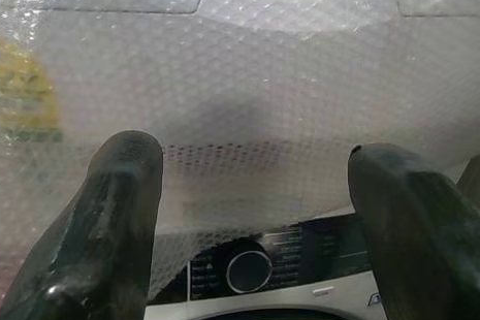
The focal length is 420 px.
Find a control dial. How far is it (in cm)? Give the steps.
Location: (249, 267)
Edge pixels: (225, 273), (270, 261)
Size in pixels = sqrt((270 - 225)^2 + (273 - 261)^2) = 47 px
True size: about 4.8 cm
Depth = focal length * true size / size in pixels = 420 * 4.8 / 47 = 42.9 cm
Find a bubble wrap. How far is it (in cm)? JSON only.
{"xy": [269, 45], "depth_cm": 26.9}
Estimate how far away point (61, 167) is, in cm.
29.1
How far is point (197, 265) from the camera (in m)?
0.42
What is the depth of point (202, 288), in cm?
43.2
